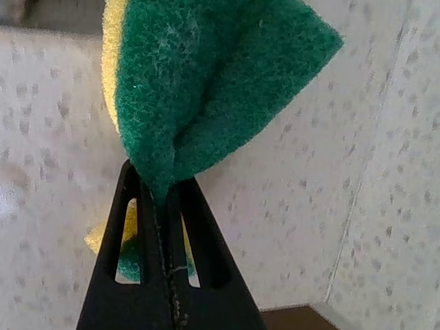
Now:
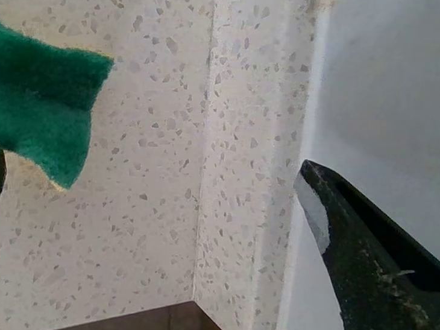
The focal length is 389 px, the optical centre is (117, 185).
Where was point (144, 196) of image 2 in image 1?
[304, 182]
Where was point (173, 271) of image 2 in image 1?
[313, 269]
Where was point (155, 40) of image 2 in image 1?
[352, 7]
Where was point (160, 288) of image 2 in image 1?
[298, 285]
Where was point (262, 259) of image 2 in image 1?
out of view
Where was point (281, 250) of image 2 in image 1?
out of view
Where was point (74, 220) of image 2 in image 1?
[232, 201]
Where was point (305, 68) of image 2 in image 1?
out of view
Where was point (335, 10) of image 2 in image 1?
out of view
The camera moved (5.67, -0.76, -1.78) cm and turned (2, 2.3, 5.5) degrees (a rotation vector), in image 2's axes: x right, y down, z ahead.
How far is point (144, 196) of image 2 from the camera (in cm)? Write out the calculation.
Same point in image 1: (304, 182)
Lens distortion: small
Without the rotation = (304, 182) rotated by (-2, -2.3, -5.5) degrees = (285, 179)
Parallax in x = 285 − 144 = 141 px
Pixels from centre = 285 − 117 = 168 px
Depth = (focal length × move right − pixels from centre × move ahead) ÷ parallax = (389 × 5.67 − 168 × (-1.78)) ÷ 141 = (2205.63 − (-299.04)) ÷ 141 = 2504.67 ÷ 141 = 17.8 cm
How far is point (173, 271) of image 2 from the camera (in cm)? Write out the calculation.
Same point in image 1: (313, 269)
Lens distortion: small
Without the rotation = (313, 269) rotated by (-2, -2.3, -5.5) degrees = (303, 263)
Parallax in x = 303 − 173 = 130 px
Pixels from centre = 303 − 117 = 186 px
Depth = (focal length × move right − pixels from centre × move ahead) ÷ parallax = (389 × 5.67 − 186 × (-1.78)) ÷ 130 = (2205.63 − (-331.08)) ÷ 130 = 2536.71 ÷ 130 = 19.5 cm
